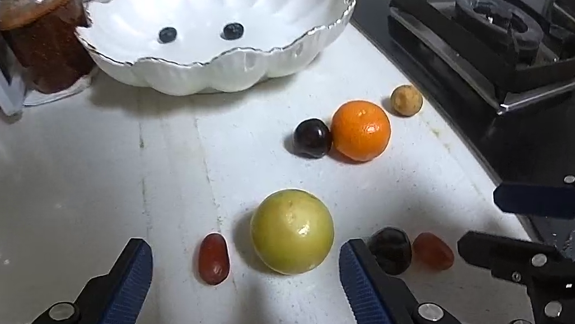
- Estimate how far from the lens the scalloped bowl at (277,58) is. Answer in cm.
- 24.9 cm
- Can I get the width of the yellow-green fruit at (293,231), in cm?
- 4.6 cm
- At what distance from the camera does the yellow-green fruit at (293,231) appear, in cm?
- 17.1 cm
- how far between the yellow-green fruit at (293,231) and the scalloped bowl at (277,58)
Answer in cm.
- 13.6 cm
